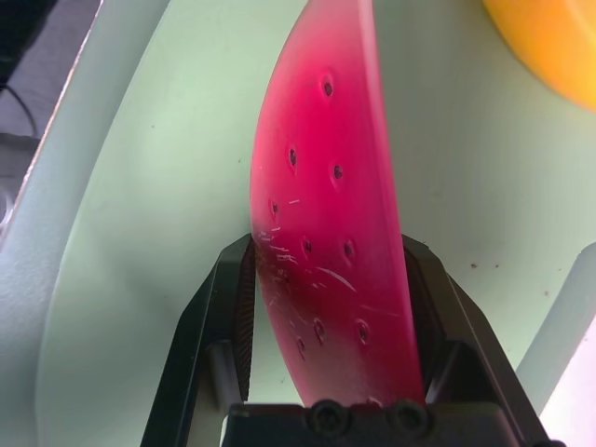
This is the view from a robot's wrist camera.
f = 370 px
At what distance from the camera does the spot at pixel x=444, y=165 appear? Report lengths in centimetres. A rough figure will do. About 13 centimetres.
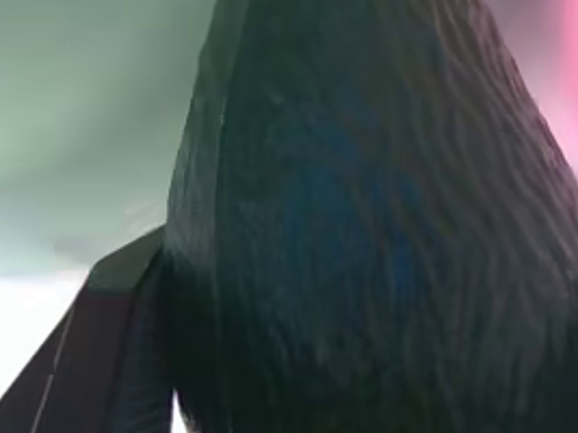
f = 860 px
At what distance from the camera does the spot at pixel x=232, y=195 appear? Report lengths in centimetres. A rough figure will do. About 9 centimetres.
